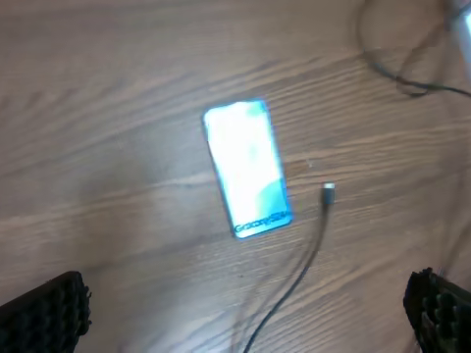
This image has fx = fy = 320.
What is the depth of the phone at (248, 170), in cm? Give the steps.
Real size ≈ 15.9 cm
Opposite edges: (232, 104), (263, 231)
Size in the image = √((263 - 232)² + (231 - 104)²) = 131 px
Depth = focal length × real size / size in the image = 320 × 15.9 / 131 = 38.8 cm
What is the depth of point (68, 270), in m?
0.335
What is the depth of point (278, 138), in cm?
40.3
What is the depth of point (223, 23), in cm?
39.2
